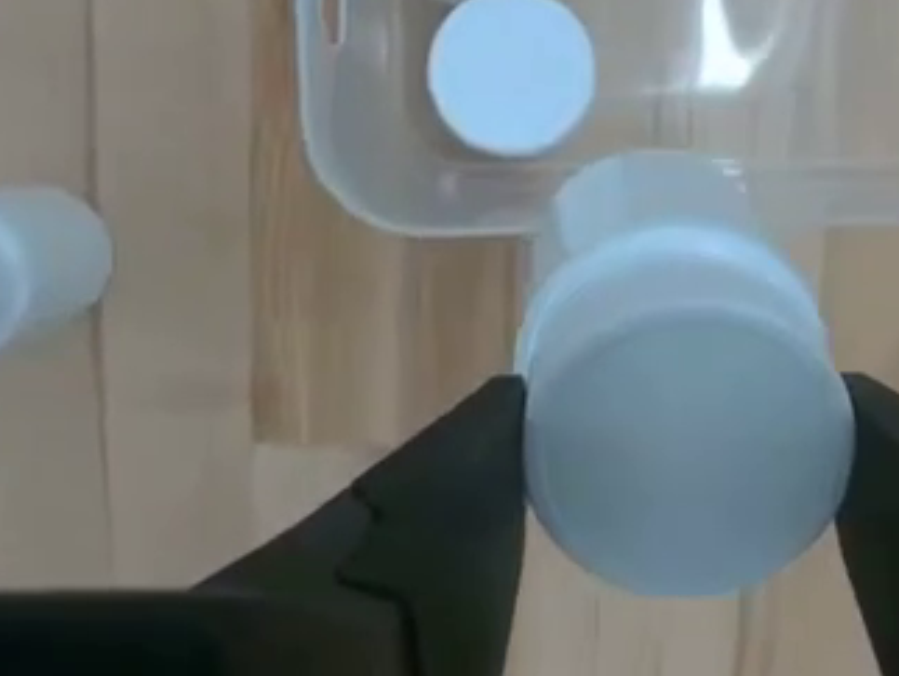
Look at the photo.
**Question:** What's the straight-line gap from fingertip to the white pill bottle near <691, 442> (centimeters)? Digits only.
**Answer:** 1.5

